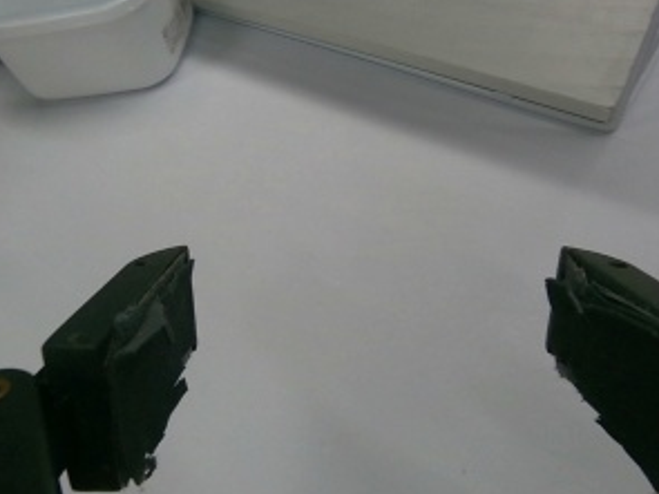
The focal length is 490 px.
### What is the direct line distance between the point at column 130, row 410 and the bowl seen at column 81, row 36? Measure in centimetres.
approximately 30.1 centimetres

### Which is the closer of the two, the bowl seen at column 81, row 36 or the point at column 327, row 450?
the point at column 327, row 450

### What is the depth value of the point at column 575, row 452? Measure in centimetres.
approximately 17.2 centimetres

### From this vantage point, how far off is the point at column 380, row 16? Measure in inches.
approximately 12.6 inches

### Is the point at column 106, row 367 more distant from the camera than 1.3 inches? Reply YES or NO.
YES

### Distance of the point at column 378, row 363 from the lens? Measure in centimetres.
approximately 20.2 centimetres

